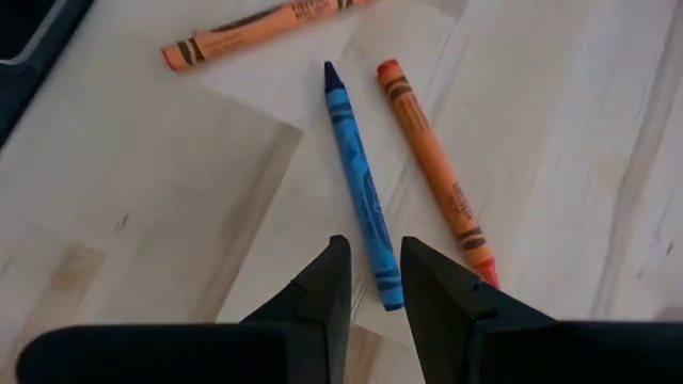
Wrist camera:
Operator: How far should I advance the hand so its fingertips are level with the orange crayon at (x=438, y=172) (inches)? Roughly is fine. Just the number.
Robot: 1
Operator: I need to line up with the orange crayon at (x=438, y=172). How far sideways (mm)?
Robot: 22 right
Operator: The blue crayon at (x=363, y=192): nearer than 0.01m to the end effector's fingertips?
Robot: no
